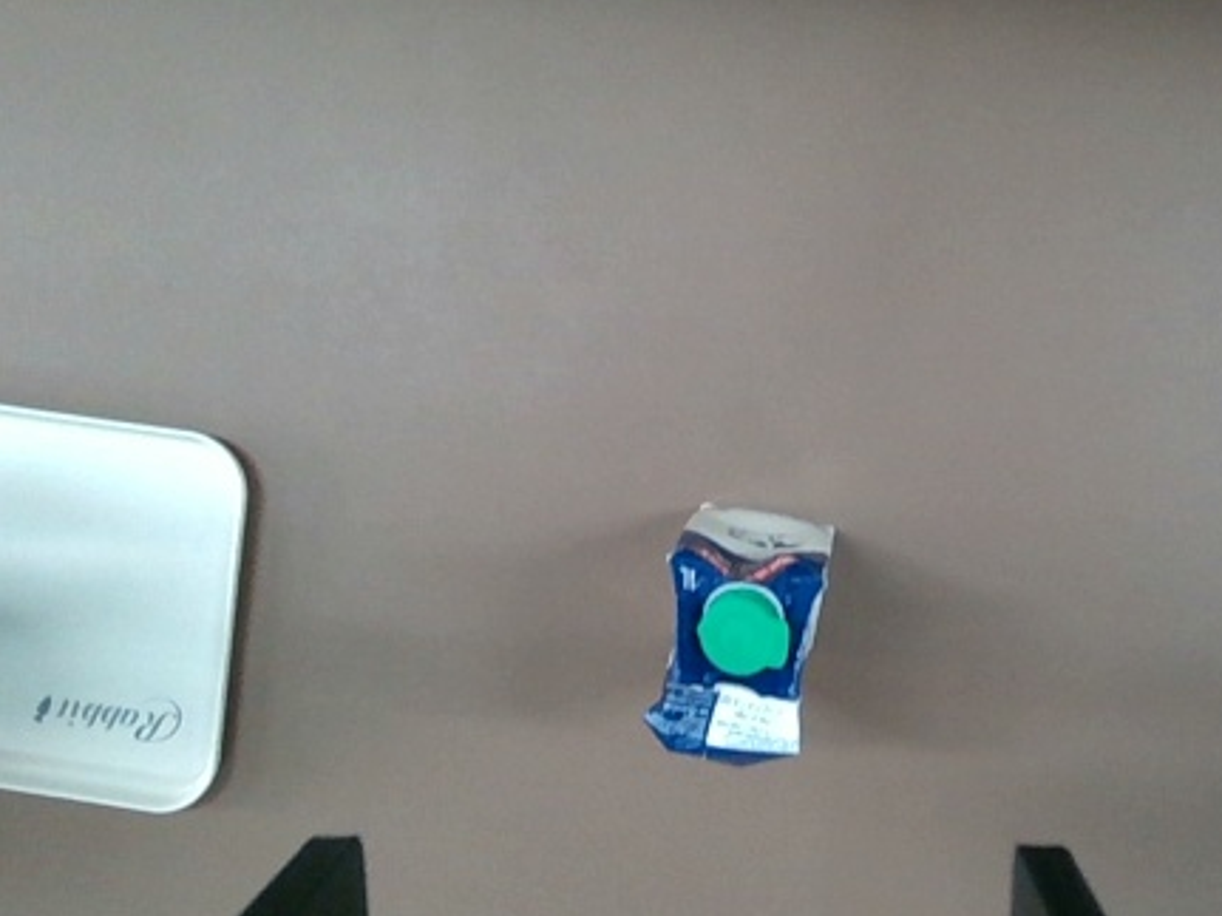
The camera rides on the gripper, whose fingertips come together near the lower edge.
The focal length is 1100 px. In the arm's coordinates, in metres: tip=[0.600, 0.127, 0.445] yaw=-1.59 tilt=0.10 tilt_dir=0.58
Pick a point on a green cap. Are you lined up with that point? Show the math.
Green cap: pixel (744, 630)
Where the gripper would land: (778, 609)
Offset right in the image ≈ -0.013 m
Offset up in the image ≈ -0.008 m
Image right, in the arm's axes = (cos(yaw), sin(yaw)) = (cos(-1.59), sin(-1.59)) = (-0.019, -1.000)
Image up, in the arm's axes = (-sin(yaw), cos(yaw)) = (1.000, -0.019)
Move = offset right × image right + offset up × image up = -0.013 × (-0.019, -1.000) + (-0.008) × (1.000, -0.019) = (-0.008, 0.013) m
Goal = tip + move = (0.600, 0.127) + (-0.008, 0.013) = (0.592, 0.140) m
Distance to move = √((-0.008)² + 0.013²) = 0.015 m
Lined up (within 0.02 m)? 0.015 < 0.02, so yes
